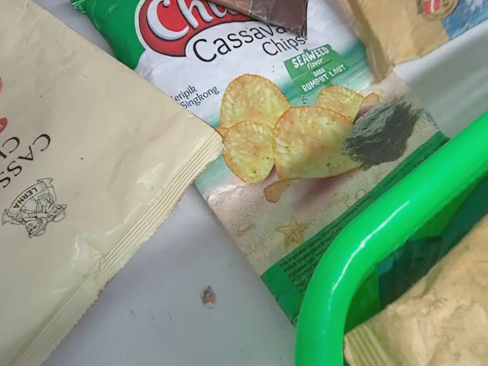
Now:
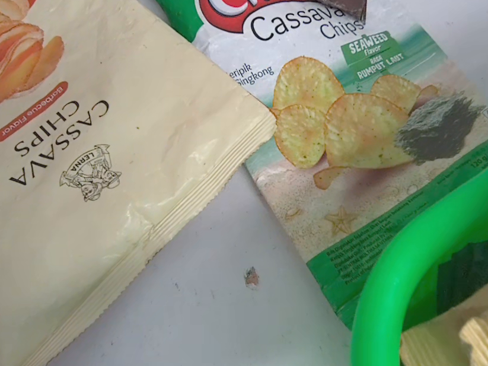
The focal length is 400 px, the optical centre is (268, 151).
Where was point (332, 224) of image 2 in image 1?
[284, 235]
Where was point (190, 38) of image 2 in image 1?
[132, 65]
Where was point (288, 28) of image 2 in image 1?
[230, 48]
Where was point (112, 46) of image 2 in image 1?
[52, 78]
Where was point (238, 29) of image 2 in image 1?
[181, 53]
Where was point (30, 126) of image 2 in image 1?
out of view
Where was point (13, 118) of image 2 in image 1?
out of view
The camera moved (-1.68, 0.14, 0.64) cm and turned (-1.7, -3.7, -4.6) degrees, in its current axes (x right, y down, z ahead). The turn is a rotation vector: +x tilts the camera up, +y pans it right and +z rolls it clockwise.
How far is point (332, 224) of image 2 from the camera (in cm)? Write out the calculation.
Same point in image 1: (284, 235)
Lens distortion: small, but non-square pixels can throw off triangulation
Estimated depth ~ 24.1 cm
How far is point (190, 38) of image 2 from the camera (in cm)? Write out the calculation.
Same point in image 1: (132, 65)
Lens distortion: small, but non-square pixels can throw off triangulation
Estimated depth ~ 27.0 cm
